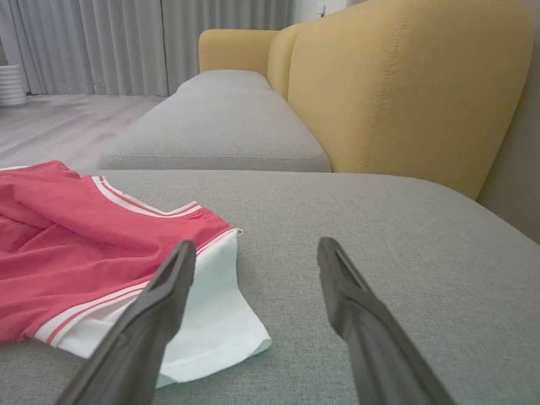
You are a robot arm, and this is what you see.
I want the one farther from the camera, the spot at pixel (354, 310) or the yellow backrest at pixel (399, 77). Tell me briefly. I think the yellow backrest at pixel (399, 77).
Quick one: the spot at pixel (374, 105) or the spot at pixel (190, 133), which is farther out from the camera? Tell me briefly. The spot at pixel (190, 133) is deeper.
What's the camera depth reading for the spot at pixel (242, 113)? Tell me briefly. It's 956 mm away.
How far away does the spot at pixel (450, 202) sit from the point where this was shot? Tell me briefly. The camera is 446 mm from the spot at pixel (450, 202).
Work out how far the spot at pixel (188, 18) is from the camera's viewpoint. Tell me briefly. I'd estimate 3313 mm.
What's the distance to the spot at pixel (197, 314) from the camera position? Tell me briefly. The spot at pixel (197, 314) sits about 215 mm away.
